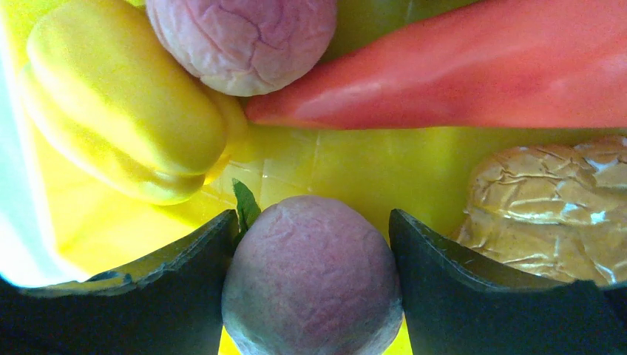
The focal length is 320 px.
Judge whether the point at [442, 242] lies more than 6 cm away from the camera. Reply YES or NO.
YES.
The point at [520, 184] — depth (cm)?
11.4
Checking: how far is the point at [414, 242] from my camera right now (cm)?
10.7
